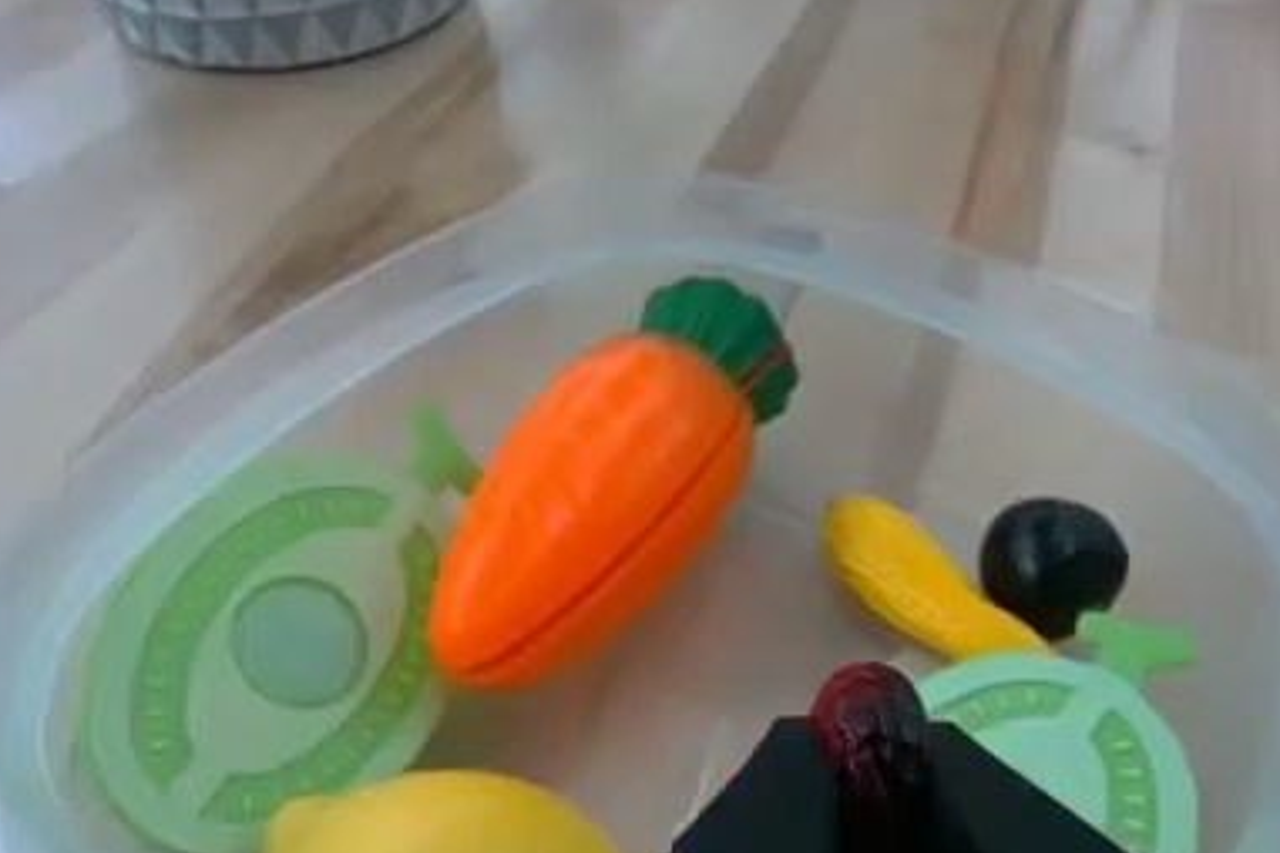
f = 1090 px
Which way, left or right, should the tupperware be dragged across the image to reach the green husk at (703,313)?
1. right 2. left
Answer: 2. left
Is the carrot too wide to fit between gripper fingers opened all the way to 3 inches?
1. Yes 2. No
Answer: 2. No
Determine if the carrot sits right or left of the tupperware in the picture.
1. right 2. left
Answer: 2. left
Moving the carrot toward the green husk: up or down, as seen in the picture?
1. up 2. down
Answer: 1. up
